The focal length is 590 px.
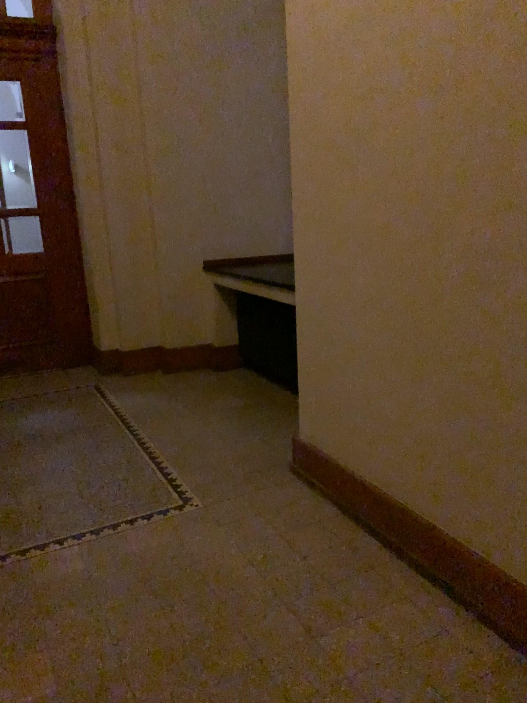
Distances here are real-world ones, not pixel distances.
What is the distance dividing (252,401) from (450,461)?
2326 millimetres

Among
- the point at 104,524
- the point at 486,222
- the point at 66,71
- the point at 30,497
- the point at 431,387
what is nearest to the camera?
the point at 486,222

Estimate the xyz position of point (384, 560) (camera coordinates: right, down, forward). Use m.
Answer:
(0.49, 0.86, 2.34)

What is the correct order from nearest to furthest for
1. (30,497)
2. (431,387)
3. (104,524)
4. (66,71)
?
(431,387)
(104,524)
(30,497)
(66,71)

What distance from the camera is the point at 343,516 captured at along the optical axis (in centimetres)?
268

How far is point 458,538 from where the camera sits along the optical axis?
2084 mm

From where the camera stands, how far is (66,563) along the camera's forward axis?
2.43m

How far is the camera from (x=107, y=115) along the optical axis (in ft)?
15.2

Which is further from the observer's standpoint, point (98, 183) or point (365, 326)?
point (98, 183)

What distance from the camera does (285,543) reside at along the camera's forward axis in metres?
2.49

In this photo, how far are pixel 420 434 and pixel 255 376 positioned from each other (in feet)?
8.66

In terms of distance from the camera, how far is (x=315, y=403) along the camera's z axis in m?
2.90

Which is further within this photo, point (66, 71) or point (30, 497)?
point (66, 71)

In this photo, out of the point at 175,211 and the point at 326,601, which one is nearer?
the point at 326,601

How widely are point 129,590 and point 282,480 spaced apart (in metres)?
1.06

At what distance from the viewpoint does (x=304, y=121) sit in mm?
2594

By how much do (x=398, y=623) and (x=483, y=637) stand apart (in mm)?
272

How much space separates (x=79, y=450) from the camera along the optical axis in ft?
11.6

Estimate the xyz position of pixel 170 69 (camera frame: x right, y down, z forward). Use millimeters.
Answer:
(-727, -2169, 4617)

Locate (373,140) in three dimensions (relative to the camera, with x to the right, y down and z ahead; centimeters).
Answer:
(41, -76, 219)

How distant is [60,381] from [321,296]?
3023mm

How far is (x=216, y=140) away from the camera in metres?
4.86

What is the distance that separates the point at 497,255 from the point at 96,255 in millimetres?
3822
